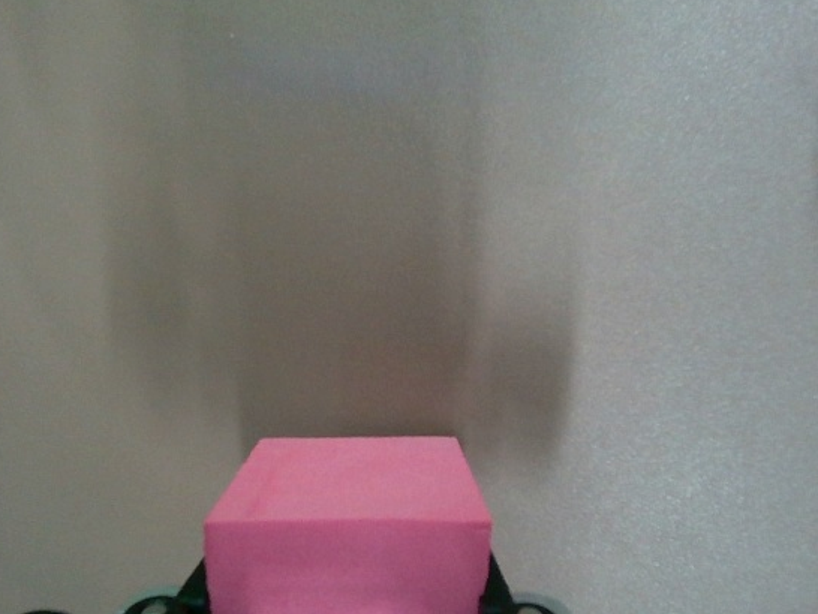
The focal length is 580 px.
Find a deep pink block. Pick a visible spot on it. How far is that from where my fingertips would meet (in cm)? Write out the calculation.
Where the fingertips would meet: pixel (354, 577), depth ~ 16.4 cm
Deep pink block: pixel (348, 545), depth ~ 11.6 cm
Ahead = object depth - fingertip depth = 11.6 - 16.4 = -4.8 cm
Right of the fingertips ~ 0.2 cm
Down from the fingertips ~ -2.5 cm
Straight-line distance = sqrt(ahead**2 + right**2 + down**2) = sqrt((-4.8)**2 + 0.2**2 + (-2.5)**2) = 5.4 cm
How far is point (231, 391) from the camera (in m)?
0.191
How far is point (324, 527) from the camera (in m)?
0.116
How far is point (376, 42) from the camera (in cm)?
16.4
